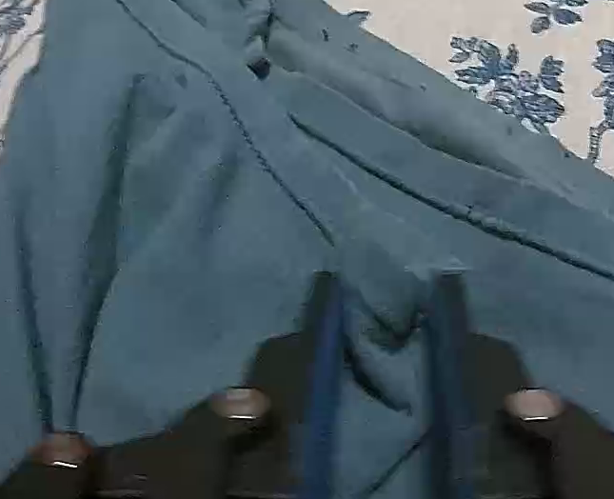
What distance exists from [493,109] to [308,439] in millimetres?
114

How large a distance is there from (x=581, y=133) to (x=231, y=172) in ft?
0.318

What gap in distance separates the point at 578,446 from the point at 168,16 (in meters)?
0.184

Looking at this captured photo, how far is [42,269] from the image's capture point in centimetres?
16.7

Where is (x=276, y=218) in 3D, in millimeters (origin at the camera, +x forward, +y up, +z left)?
(155, 8, 8)

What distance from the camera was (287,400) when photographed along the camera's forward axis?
0.290 ft

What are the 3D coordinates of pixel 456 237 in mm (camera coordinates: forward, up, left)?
(142, 2, -36)

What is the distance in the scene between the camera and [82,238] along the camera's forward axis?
16.5 cm

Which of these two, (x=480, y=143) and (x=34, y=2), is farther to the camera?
(x=34, y=2)

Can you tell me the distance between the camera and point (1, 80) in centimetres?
22.2

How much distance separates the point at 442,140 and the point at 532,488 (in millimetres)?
106

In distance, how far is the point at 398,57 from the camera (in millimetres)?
176

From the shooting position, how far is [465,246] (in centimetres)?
14.1

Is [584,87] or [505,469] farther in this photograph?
[584,87]

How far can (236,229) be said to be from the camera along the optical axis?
0.514 ft

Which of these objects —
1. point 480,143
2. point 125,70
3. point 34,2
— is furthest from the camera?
point 34,2

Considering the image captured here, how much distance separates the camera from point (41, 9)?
242 mm

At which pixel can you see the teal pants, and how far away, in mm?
(219, 219), 159 mm
